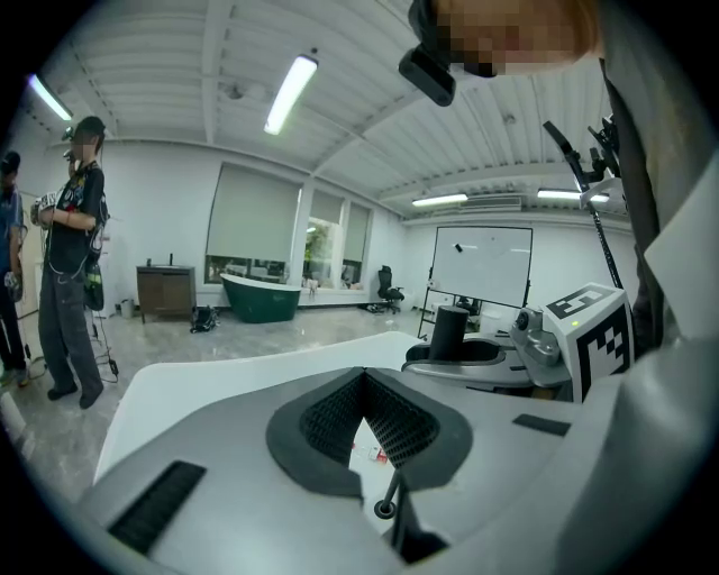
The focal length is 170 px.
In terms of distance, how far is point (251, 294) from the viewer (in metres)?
2.08

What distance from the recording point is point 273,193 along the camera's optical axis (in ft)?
8.86

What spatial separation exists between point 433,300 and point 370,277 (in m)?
1.69

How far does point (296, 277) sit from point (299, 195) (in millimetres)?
1634

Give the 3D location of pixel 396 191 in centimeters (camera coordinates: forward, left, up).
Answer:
(340.8, -73.4, 203.2)

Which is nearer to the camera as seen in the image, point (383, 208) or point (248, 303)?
point (248, 303)

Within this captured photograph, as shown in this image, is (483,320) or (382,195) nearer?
(483,320)

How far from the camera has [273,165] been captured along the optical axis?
248.7cm

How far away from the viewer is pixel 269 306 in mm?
2289

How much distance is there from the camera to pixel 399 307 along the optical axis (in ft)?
14.45

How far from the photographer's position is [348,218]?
378.1 centimetres

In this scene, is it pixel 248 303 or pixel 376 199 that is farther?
pixel 376 199

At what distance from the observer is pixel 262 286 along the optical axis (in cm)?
218.1

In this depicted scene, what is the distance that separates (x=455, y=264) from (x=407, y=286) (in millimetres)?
2877

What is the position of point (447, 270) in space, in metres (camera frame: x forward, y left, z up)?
(2.095, -1.123, 0.184)

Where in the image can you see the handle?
[452,331]

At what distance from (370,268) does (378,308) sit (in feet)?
3.32

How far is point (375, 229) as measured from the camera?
4202 mm
